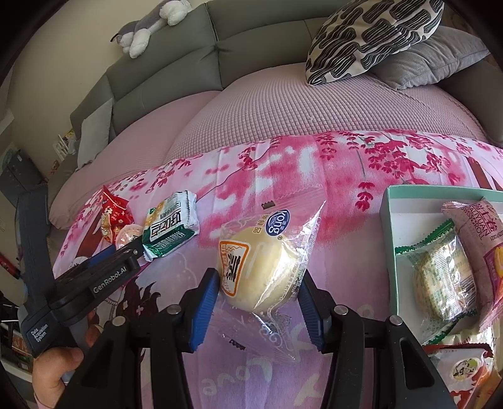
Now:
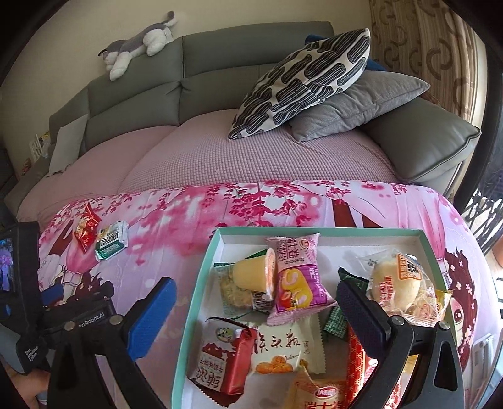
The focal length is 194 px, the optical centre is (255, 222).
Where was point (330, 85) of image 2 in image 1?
[417, 31]
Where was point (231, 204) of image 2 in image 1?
[365, 156]
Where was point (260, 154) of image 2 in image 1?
[360, 100]
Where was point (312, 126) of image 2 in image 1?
[406, 73]
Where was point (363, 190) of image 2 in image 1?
[480, 149]
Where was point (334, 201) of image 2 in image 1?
[468, 159]
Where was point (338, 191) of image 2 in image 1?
[464, 147]
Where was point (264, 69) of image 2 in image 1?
[312, 23]
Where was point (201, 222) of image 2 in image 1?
[332, 183]
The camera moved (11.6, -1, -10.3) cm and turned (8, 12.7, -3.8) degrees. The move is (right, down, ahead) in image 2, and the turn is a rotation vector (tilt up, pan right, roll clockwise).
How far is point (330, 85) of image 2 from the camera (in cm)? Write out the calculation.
In image 1: (417, 31)
Lens distortion: too large to triangulate
Depth: about 31.1 cm
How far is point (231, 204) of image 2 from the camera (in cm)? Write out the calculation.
In image 1: (365, 156)
Lens distortion: too large to triangulate
Depth: about 30.4 cm
